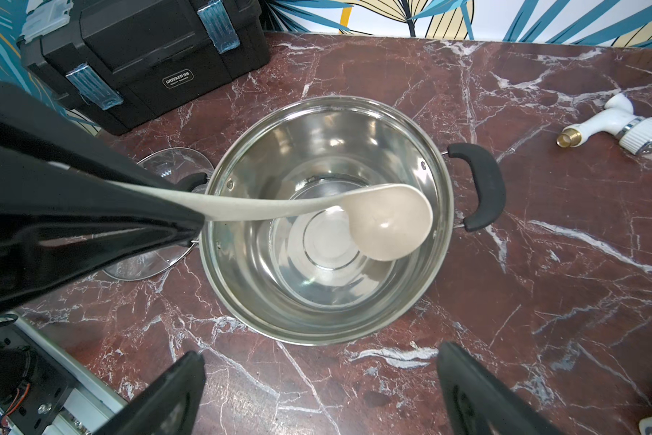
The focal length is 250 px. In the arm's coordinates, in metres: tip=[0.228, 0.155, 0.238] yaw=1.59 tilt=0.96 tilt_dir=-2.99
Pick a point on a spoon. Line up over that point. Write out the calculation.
Spoon: pixel (389, 210)
Spot straight below the gripper: (355, 356)
Error right in the picture ≈ 0.048 m
Error up in the picture ≈ 0.122 m
Picture right, in the arm's axes = (cos(yaw), sin(yaw)) = (cos(1.59), sin(1.59)) = (-0.019, 1.000)
Picture up, in the arm's axes = (-sin(yaw), cos(yaw)) = (-1.000, -0.019)
Move = error right * picture right + error up * picture up = 0.048 * (-0.019, 1.000) + 0.122 * (-1.000, -0.019) = (-0.123, 0.046) m
Goal = tip + move = (0.228, 0.155) + (-0.123, 0.046) = (0.105, 0.201) m
Distance to move = sqrt((-0.123)^2 + 0.046^2) = 0.131 m
Lined up to begin with (within 0.02 m)? 0.131 >= 0.02, so no
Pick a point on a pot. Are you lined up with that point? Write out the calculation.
Pot: pixel (290, 274)
Spot straight below the gripper: (355, 356)
Error right in the picture ≈ -0.085 m
Error up in the picture ≈ 0.093 m
Picture right, in the arm's axes = (cos(yaw), sin(yaw)) = (cos(1.59), sin(1.59)) = (-0.019, 1.000)
Picture up, in the arm's axes = (-sin(yaw), cos(yaw)) = (-1.000, -0.019)
Move = error right * picture right + error up * picture up = -0.085 * (-0.019, 1.000) + 0.093 * (-1.000, -0.019) = (-0.091, -0.087) m
Goal = tip + move = (0.228, 0.155) + (-0.091, -0.087) = (0.137, 0.068) m
Distance to move = sqrt((-0.091)^2 + (-0.087)^2) = 0.126 m
Lined up (within 0.02 m)? 0.126 >= 0.02, so no
